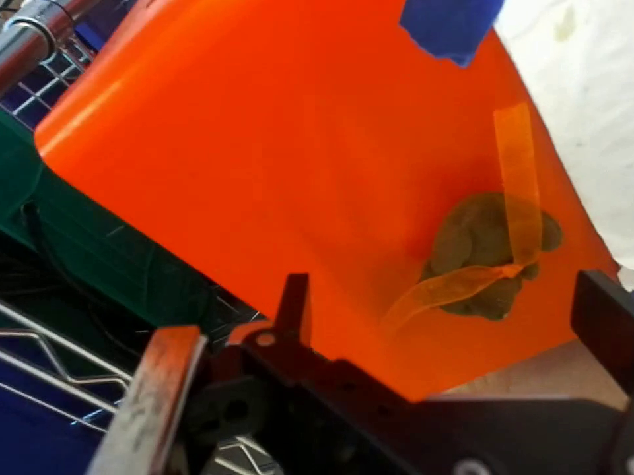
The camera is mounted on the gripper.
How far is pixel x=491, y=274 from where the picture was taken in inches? 7.5 inches.
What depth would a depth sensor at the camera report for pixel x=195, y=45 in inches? 6.1 inches.
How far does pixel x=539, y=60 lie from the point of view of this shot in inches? 6.1 inches.
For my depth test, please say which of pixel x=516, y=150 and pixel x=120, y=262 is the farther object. Pixel x=120, y=262.
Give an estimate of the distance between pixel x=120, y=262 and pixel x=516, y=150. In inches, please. 13.5 inches.
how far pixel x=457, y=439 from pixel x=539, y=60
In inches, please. 5.2 inches.
